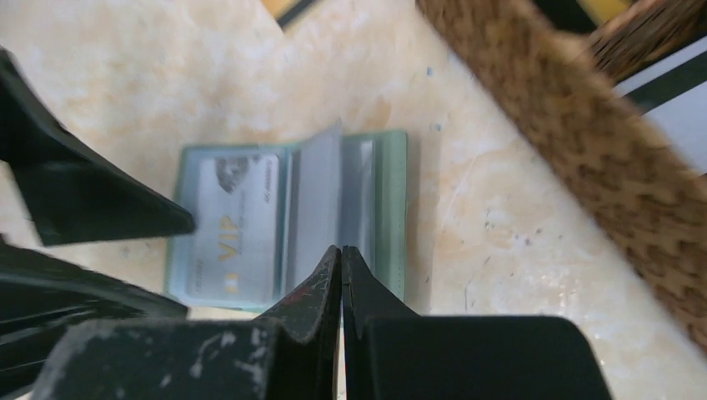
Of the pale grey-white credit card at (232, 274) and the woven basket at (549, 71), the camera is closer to the woven basket.
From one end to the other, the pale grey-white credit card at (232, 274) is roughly 8.6 cm.
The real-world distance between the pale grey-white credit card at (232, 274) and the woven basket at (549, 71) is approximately 18.8 cm.
